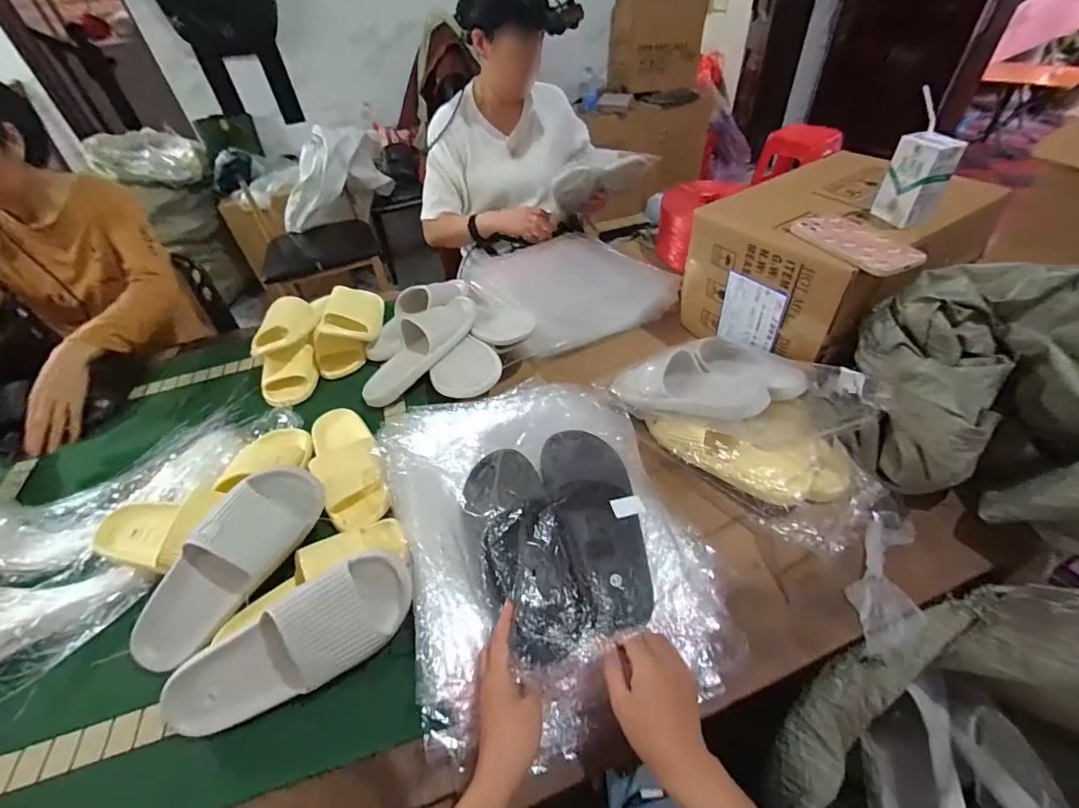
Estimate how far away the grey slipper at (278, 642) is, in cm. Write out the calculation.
Opposite edges: (162, 720), (411, 575)
Actual span across the view: about 31.1 cm
Span in the image = sqrt((411 - 162)^2 + (720 - 575)^2) = 288 px
Focal length: about 450 px
Distance from the camera = focal length * actual span / span in the image = 450 * 31.1 / 288 = 48.6 cm
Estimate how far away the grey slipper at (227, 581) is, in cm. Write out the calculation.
Opposite edges: (308, 472), (135, 660)
Actual span across the view: about 31.8 cm
Span in the image = sqrt((308 - 135)^2 + (660 - 472)^2) = 255 px
Distance from the camera = focal length * actual span / span in the image = 450 * 31.8 / 255 = 56.1 cm
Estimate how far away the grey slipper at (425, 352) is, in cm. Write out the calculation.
Opposite edges: (363, 398), (470, 300)
Actual span across the view: about 26.6 cm
Span in the image = sqrt((470 - 363)^2 + (398 - 300)^2) = 145 px
Distance from the camera = focal length * actual span / span in the image = 450 * 26.6 / 145 = 82.6 cm
